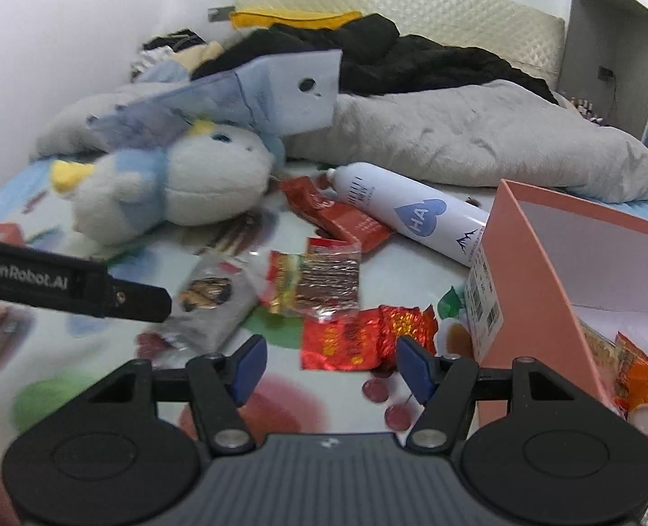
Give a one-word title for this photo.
Snacks
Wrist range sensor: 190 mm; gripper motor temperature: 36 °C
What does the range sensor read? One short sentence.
The wrist range sensor reads 190 mm.
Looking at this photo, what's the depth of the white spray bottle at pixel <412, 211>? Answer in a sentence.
In camera coordinates, the white spray bottle at pixel <412, 211> has a depth of 33.0 cm.
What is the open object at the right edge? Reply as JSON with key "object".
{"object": "pink box"}
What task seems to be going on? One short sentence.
The robot seems to be sorting packaged snacks into a box.
